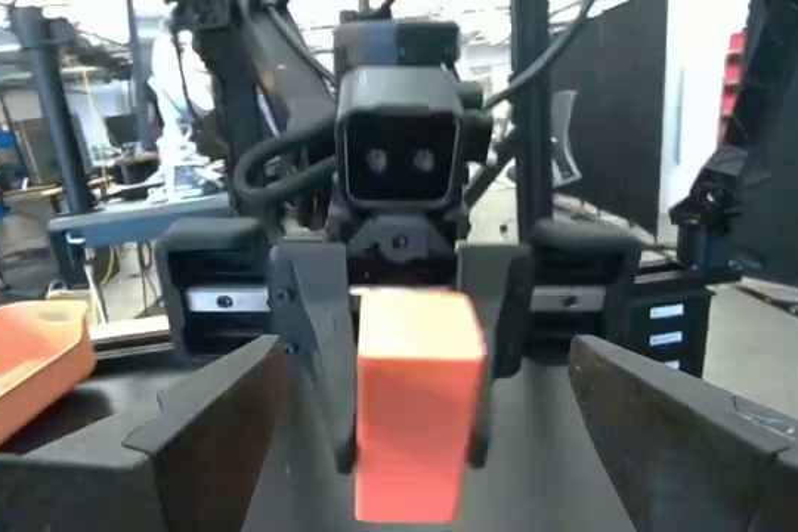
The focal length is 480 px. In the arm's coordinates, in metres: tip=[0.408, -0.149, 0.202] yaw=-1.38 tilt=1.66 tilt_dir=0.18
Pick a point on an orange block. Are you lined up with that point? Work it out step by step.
Orange block: at (421, 348)
Going straight down, the gripper lands at: (431, 378)
Error right in the picture ≈ -0.002 m
Error up in the picture ≈ 0.001 m
Picture right, in the arm's axes = (cos(yaw), sin(yaw)) = (cos(-1.38), sin(-1.38)) = (0.190, -0.982)
Picture up, in the arm's axes = (-sin(yaw), cos(yaw)) = (0.982, 0.190)
Move = error right * picture right + error up * picture up = -0.002 * (0.190, -0.982) + 0.001 * (0.982, 0.190) = (0.001, 0.002) m
Goal = tip + move = (0.408, -0.149) + (0.001, 0.002) = (0.409, -0.147) m
Length of the move = sqrt(0.001^2 + 0.002^2) = 0.002 m
Lined up (within 0.02 m)? 0.002 < 0.02, so yes
